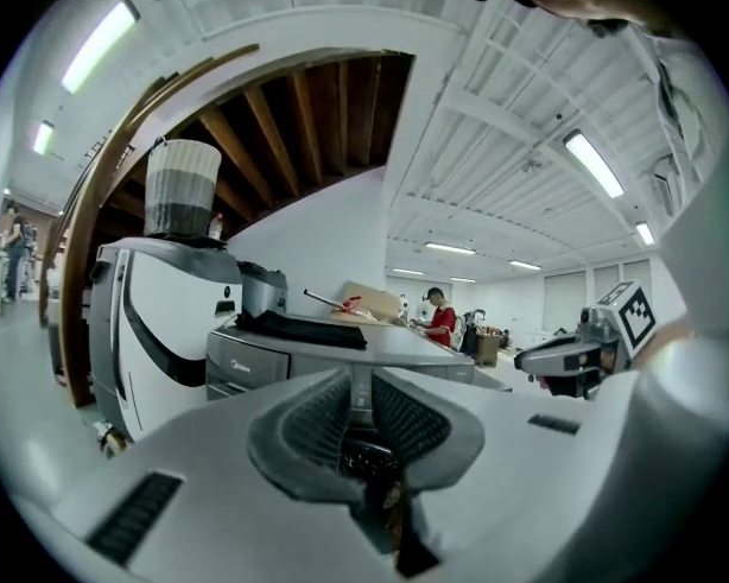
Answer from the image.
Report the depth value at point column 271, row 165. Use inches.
about 45.9 in
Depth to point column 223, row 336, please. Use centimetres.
about 31.9 cm
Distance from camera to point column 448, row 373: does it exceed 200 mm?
yes
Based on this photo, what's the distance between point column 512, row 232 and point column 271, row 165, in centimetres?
about 423.6 cm
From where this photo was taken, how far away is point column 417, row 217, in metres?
about 3.281 m
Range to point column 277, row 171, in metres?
about 1.254 m
